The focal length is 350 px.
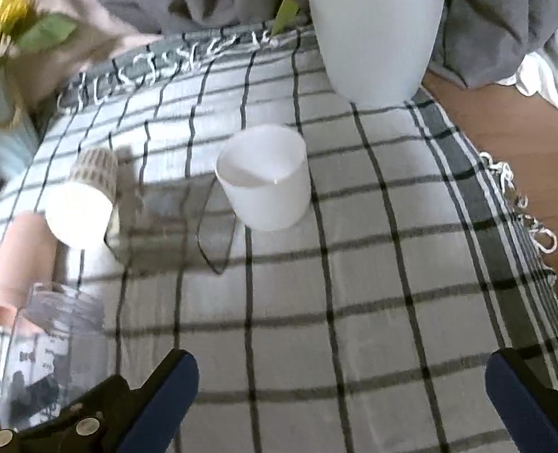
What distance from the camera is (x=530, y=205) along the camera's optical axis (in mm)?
264

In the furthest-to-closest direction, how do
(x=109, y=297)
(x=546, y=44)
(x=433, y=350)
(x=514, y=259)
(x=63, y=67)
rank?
(x=63, y=67) → (x=546, y=44) → (x=109, y=297) → (x=514, y=259) → (x=433, y=350)

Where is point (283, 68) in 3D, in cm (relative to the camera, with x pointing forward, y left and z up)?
(44.5, 0.0, 21.4)

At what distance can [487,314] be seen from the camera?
0.215 m

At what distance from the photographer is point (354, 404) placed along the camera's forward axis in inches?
7.97

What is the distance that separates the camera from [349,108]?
37.1 cm

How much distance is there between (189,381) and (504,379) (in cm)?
9.7

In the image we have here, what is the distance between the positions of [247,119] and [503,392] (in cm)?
36.9

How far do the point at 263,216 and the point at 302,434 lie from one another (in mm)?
158

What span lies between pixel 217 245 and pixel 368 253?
0.406 ft

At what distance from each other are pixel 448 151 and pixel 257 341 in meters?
0.244

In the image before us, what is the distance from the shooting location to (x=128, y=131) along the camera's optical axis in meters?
0.427

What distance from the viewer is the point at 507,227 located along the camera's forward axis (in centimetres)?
24.6

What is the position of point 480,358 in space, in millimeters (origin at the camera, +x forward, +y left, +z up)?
(199, -134, -90)

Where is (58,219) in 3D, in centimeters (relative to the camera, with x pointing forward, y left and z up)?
(29.5, 21.6, 1.0)

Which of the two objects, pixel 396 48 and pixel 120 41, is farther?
pixel 120 41

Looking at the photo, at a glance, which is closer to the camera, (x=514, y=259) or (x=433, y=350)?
(x=433, y=350)

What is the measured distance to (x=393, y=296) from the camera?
9.44 inches

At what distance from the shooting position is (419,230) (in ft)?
0.872

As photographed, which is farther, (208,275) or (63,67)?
(63,67)

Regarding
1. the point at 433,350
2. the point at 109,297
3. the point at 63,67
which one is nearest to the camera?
the point at 433,350

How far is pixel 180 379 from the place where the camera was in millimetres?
98

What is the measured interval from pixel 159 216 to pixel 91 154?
10.9cm
